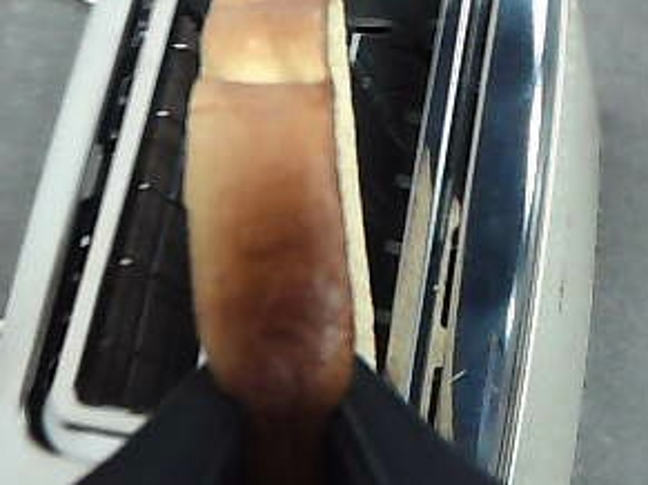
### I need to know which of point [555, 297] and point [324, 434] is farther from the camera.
It's point [555, 297].

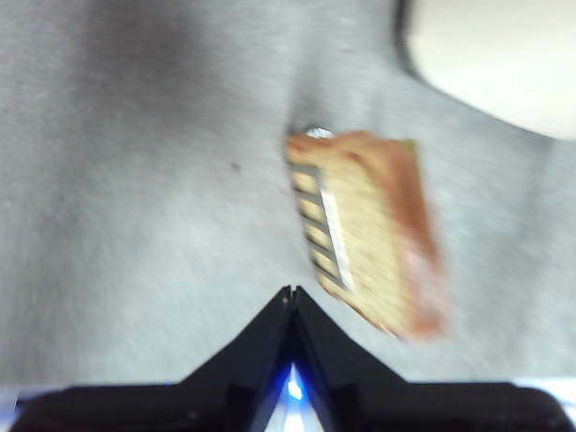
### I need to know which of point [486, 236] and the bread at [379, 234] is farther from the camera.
It's point [486, 236].

